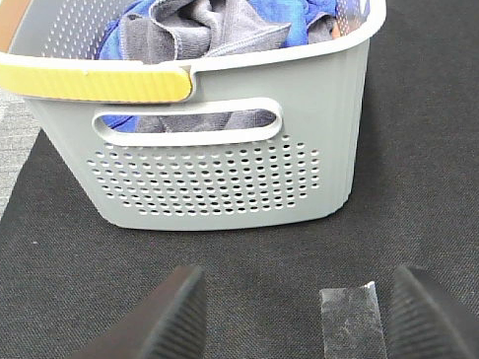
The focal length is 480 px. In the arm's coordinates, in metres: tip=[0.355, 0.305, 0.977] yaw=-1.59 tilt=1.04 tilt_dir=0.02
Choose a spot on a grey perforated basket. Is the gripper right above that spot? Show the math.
Grey perforated basket: at (223, 170)
Spot straight below the gripper: below the picture
Gap right in the picture: about -0.062 m
Gap up in the picture: about 0.175 m
Picture right, in the arm's axes = (cos(yaw), sin(yaw)) = (cos(-1.59), sin(-1.59)) = (-0.019, -1.000)
Picture up, in the arm's axes = (-sin(yaw), cos(yaw)) = (1.000, -0.019)
Move = gap right * picture right + gap up * picture up = -0.062 * (-0.019, -1.000) + 0.175 * (1.000, -0.019) = (0.176, 0.059) m
Goal = tip + move = (0.355, 0.305) + (0.176, 0.059) = (0.531, 0.364) m
Length of the move = sqrt(0.176^2 + 0.059^2) = 0.186 m
Lined up (within 0.02 m)? 0.186 >= 0.02, so no
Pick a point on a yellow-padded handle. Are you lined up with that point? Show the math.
Yellow-padded handle: at (95, 77)
Spot straight below the gripper: below the picture
Gap right in the picture: about -0.121 m
Gap up in the picture: about 0.171 m
Picture right, in the arm's axes = (cos(yaw), sin(yaw)) = (cos(-1.59), sin(-1.59)) = (-0.019, -1.000)
Picture up, in the arm's axes = (-sin(yaw), cos(yaw)) = (1.000, -0.019)
Move = gap right * picture right + gap up * picture up = -0.121 * (-0.019, -1.000) + 0.171 * (1.000, -0.019) = (0.173, 0.118) m
Goal = tip + move = (0.355, 0.305) + (0.173, 0.118) = (0.528, 0.423) m
Length of the move = sqrt(0.173^2 + 0.118^2) = 0.209 m
Lined up (within 0.02 m)? 0.209 >= 0.02, so no
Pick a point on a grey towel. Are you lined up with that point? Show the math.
Grey towel: at (207, 13)
Spot straight below the gripper: below the picture
Gap right in the picture: about -0.080 m
Gap up in the picture: about 0.304 m
Picture right, in the arm's axes = (cos(yaw), sin(yaw)) = (cos(-1.59), sin(-1.59)) = (-0.019, -1.000)
Picture up, in the arm's axes = (-sin(yaw), cos(yaw)) = (1.000, -0.019)
Move = gap right * picture right + gap up * picture up = -0.080 * (-0.019, -1.000) + 0.304 * (1.000, -0.019) = (0.306, 0.074) m
Goal = tip + move = (0.355, 0.305) + (0.306, 0.074) = (0.661, 0.379) m
Length of the move = sqrt(0.306^2 + 0.074^2) = 0.315 m
Lined up (within 0.02 m)? 0.315 >= 0.02, so no
